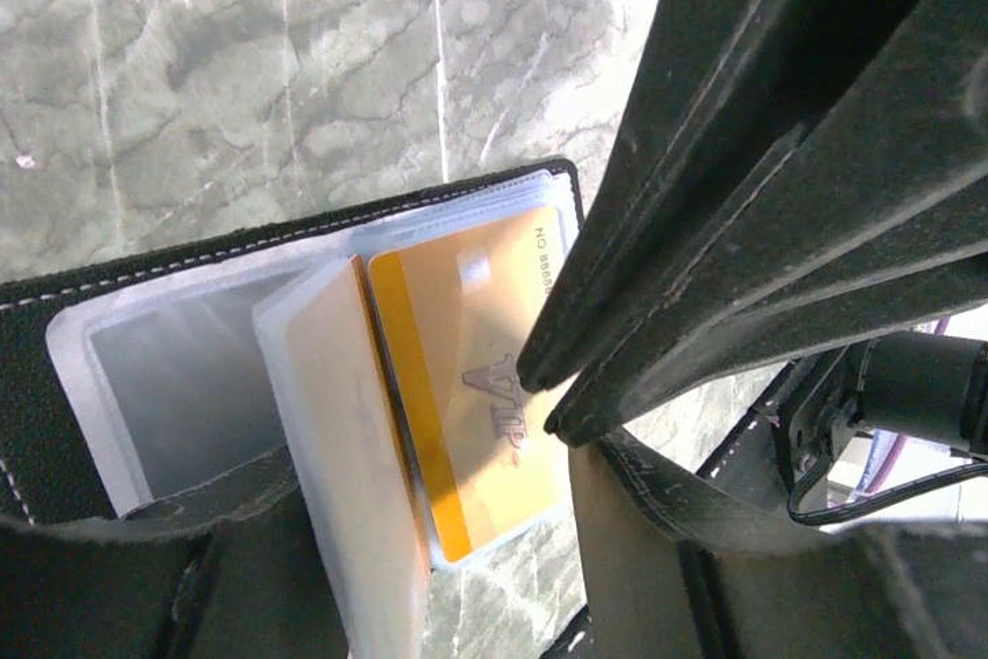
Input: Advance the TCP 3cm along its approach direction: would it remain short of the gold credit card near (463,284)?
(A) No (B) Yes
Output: A
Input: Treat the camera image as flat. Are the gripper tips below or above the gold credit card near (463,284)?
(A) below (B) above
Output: A
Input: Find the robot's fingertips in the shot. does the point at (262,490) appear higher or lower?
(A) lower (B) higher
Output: A
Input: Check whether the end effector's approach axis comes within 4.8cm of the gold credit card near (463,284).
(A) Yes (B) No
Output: A
